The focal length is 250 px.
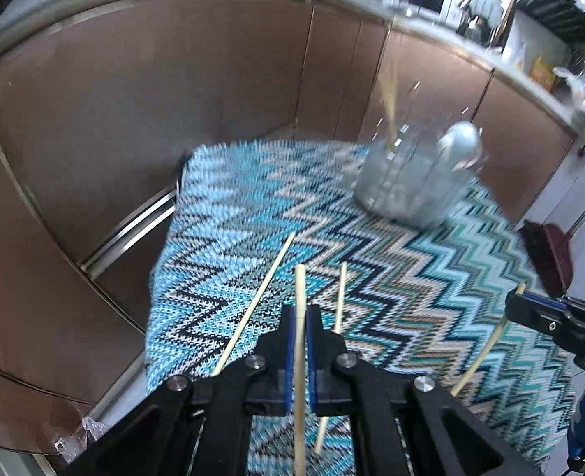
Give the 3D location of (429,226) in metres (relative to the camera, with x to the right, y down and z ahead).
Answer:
(0.196, -0.018, 0.324)

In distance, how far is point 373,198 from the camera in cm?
31.7

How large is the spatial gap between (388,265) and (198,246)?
219 millimetres

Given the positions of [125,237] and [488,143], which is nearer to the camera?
[125,237]

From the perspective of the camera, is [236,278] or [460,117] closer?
[236,278]

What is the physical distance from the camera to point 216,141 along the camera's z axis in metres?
0.41

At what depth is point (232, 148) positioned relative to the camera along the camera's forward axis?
0.39 m

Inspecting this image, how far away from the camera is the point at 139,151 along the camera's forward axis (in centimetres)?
28.7

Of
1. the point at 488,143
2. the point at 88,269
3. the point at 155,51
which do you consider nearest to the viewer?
the point at 155,51

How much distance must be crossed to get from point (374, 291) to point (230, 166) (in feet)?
0.87

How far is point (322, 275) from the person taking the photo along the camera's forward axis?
26.4cm

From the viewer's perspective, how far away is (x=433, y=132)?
9.31 inches

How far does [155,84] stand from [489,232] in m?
0.57

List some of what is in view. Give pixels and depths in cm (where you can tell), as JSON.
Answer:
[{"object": "pale wooden chopstick", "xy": [299, 293]}, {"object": "clear utensil holder", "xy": [408, 190]}, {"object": "long loose chopstick", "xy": [255, 301], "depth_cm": 23.4}, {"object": "shorter loose chopstick", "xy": [340, 293], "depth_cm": 24.8}, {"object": "worktop", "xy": [449, 281], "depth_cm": 27.4}]

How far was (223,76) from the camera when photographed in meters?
0.33

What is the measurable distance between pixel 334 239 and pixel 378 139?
0.13 metres

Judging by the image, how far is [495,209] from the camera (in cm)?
39.3

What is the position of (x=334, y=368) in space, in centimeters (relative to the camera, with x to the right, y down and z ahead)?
(1.4, 4.4, 7.7)
